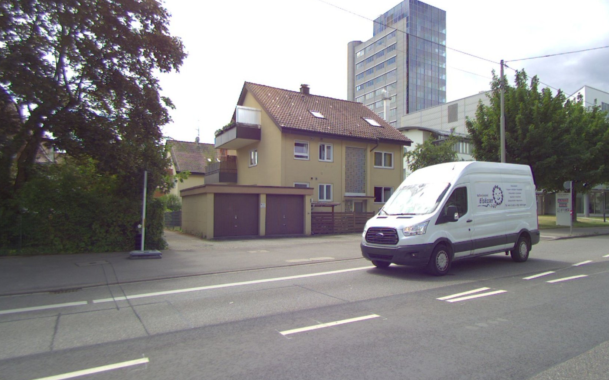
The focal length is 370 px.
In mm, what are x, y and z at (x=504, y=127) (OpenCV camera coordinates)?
(14131, -4248, 26045)

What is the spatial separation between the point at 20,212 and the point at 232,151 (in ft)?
67.6

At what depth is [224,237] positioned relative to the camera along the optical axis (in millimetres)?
18174

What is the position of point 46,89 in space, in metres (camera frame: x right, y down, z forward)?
(-6.22, -2.33, 8.82)

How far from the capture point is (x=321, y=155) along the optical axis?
26.4 metres

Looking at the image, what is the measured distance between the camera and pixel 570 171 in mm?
29233

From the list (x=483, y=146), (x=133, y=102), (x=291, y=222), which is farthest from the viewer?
(x=483, y=146)

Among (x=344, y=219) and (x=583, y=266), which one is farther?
(x=344, y=219)

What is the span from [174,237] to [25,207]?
302 inches

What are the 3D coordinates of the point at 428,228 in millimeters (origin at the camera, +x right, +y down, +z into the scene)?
(2855, 860, 8402)

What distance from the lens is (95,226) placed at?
1168 cm

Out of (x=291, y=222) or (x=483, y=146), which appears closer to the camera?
(x=291, y=222)

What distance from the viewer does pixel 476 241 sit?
29.5 ft

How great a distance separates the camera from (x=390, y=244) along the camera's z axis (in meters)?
9.03

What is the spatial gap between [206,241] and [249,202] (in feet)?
12.7

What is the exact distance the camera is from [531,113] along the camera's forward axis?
23693mm

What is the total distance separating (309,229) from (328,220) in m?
1.69

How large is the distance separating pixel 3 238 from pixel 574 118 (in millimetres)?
36219

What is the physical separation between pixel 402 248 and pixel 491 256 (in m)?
3.89

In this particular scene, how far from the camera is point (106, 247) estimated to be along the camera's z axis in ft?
38.2

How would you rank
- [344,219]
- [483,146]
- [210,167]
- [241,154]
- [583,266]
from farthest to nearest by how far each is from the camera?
[210,167] → [241,154] → [483,146] → [344,219] → [583,266]

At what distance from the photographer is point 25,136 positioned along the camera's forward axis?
11730 mm
